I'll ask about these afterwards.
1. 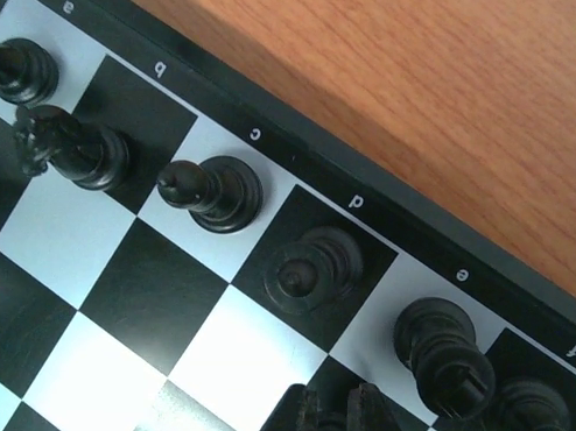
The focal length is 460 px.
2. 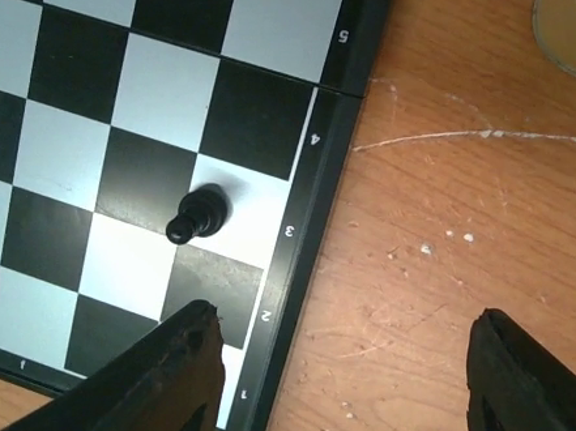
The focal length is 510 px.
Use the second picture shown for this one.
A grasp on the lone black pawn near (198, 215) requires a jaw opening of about 0.015 m.
